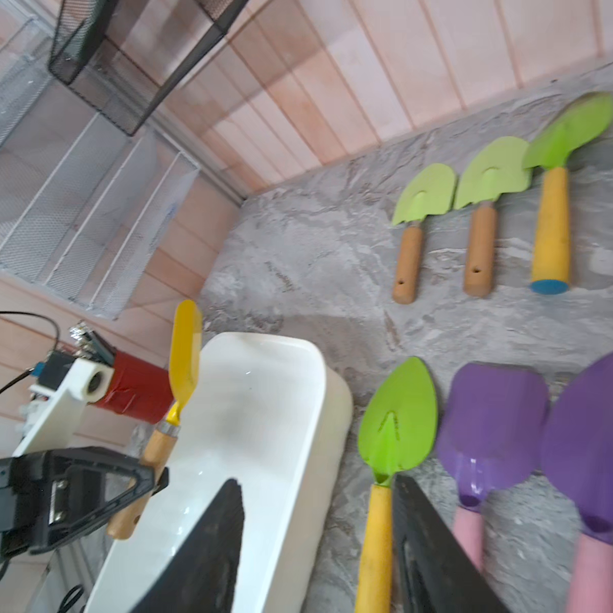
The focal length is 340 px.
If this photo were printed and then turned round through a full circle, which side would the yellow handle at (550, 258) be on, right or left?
Right

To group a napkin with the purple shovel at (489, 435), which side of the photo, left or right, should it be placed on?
Right

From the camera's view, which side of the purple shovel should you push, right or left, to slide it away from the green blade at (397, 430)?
Left

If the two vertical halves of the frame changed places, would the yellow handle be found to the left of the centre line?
Yes

